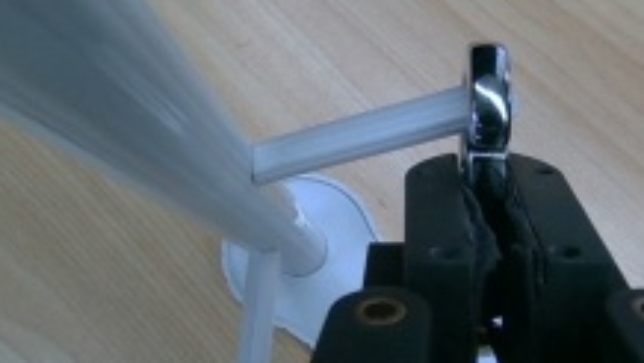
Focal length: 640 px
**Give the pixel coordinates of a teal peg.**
No teal peg visible.

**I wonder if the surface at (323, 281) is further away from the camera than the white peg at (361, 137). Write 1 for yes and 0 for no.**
1

